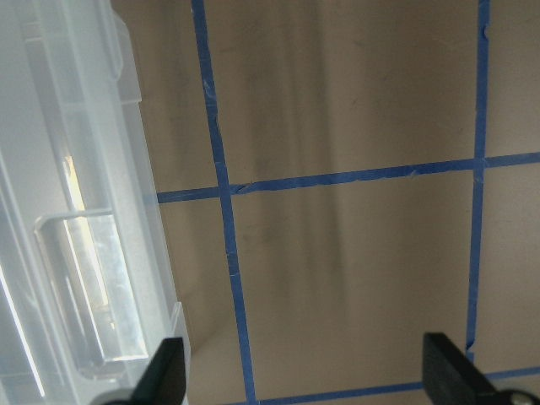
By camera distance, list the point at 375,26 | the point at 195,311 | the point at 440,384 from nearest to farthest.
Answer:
1. the point at 440,384
2. the point at 375,26
3. the point at 195,311

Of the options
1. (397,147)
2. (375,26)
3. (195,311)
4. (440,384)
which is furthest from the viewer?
(195,311)

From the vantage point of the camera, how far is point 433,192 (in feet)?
1.204

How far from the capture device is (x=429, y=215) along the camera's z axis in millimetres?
373

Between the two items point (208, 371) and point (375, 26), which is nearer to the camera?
point (375, 26)

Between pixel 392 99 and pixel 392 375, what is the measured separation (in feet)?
0.939

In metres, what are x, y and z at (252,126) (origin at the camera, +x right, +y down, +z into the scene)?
(-0.017, -0.066, 0.345)

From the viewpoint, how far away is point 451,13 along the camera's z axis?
1.073 feet

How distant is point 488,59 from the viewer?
13.31 inches

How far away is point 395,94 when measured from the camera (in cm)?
34.3

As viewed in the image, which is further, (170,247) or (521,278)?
(521,278)

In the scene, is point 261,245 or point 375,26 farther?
point 261,245

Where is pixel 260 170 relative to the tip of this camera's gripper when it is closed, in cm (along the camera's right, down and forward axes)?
(-2.2, -8.7, 19.5)

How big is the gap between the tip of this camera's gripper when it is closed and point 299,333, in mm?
252

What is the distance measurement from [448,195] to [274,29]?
0.217 m

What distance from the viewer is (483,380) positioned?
0.364 feet

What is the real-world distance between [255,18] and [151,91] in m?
0.106

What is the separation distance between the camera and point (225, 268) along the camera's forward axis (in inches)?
14.88

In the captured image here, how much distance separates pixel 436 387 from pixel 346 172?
0.244 metres

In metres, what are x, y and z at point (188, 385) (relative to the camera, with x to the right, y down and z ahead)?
(-0.087, 0.191, 0.410)

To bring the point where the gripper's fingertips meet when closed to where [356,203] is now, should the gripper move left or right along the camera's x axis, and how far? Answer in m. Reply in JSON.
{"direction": "right", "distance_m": 0.067}

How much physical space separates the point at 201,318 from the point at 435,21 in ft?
1.130

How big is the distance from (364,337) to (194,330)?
174mm

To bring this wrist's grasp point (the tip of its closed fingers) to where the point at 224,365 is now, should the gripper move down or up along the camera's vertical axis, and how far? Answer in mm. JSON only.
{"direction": "down", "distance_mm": 111}

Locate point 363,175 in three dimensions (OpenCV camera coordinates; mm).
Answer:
(84, -24, 360)

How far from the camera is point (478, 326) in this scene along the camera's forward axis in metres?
0.407

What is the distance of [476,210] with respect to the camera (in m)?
0.374
